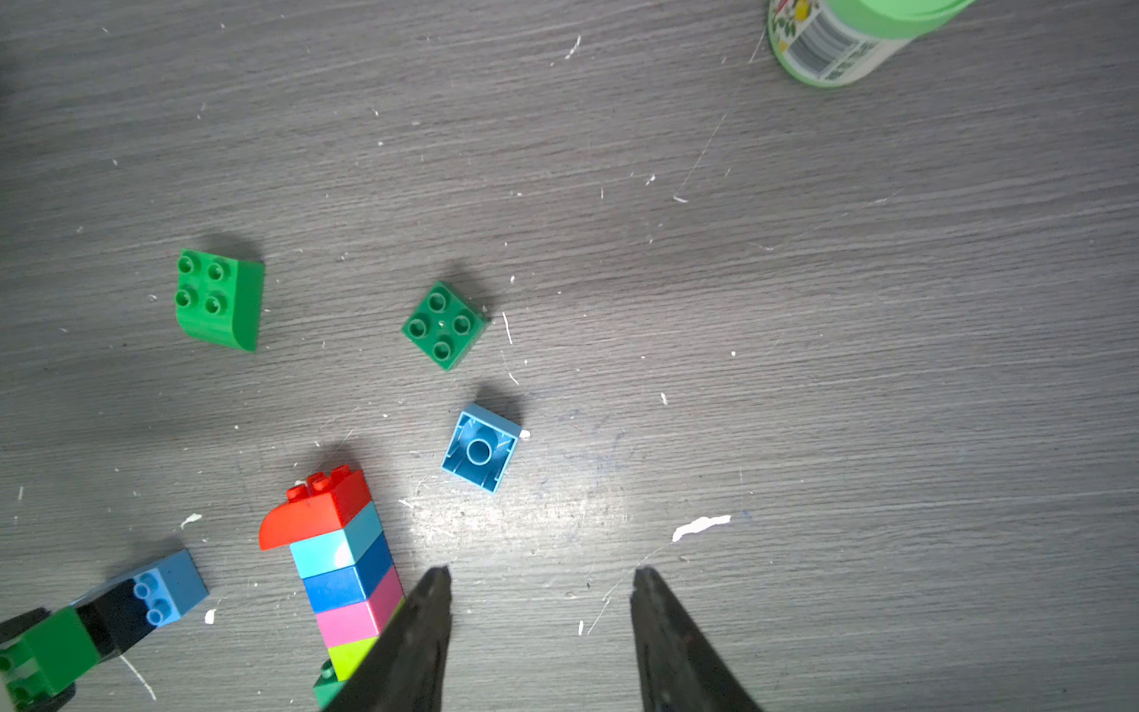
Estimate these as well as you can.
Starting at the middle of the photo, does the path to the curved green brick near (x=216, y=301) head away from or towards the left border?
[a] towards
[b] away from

a

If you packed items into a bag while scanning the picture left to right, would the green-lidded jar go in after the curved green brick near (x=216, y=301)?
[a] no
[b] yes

b

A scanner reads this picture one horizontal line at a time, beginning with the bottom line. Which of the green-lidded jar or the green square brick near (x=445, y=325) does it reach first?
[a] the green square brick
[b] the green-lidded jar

a

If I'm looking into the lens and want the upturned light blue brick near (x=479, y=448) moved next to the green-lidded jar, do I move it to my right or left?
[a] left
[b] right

a

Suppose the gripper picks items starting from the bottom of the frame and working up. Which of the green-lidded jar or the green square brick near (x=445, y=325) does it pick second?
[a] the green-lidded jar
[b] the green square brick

a

